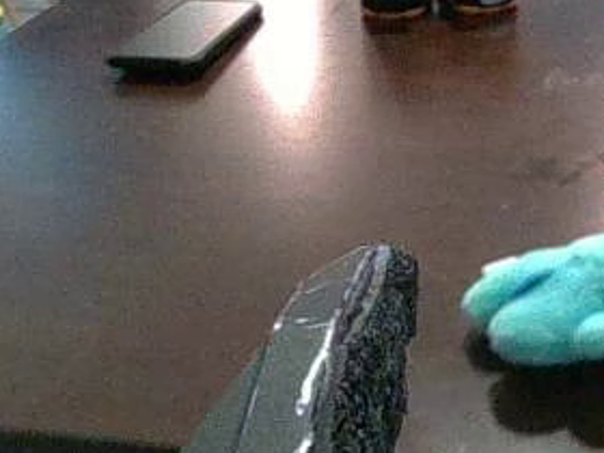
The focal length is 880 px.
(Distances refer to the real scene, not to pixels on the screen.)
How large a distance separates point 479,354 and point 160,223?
21.0 cm

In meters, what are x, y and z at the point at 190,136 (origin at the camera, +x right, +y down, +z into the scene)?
(-0.071, -0.059, 0.599)

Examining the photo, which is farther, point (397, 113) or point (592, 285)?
point (397, 113)

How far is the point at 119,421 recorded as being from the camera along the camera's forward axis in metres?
0.372

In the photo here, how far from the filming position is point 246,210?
0.506m

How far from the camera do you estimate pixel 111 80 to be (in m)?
0.700

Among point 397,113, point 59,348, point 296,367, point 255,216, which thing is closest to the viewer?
point 296,367

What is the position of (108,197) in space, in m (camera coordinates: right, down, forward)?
(-0.109, -0.017, 0.539)

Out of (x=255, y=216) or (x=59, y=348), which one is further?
(x=255, y=216)

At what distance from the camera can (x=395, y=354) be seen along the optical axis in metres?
0.102

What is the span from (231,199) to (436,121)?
149mm

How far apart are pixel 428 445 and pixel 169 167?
289mm

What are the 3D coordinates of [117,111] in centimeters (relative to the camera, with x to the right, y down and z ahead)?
(-12.7, -8.1, 64.8)

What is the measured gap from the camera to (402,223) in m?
0.473

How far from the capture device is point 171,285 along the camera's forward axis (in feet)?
1.480

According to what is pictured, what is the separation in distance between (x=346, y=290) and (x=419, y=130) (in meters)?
0.478

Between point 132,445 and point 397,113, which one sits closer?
point 132,445

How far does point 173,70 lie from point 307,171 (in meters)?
0.203

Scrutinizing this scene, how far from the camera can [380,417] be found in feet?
0.309

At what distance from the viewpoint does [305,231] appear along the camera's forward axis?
477 millimetres

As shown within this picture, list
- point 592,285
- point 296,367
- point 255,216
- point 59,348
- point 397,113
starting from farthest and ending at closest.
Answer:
1. point 397,113
2. point 255,216
3. point 59,348
4. point 592,285
5. point 296,367

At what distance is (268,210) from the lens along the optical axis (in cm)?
50.4

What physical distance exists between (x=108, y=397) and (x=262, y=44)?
0.415 m
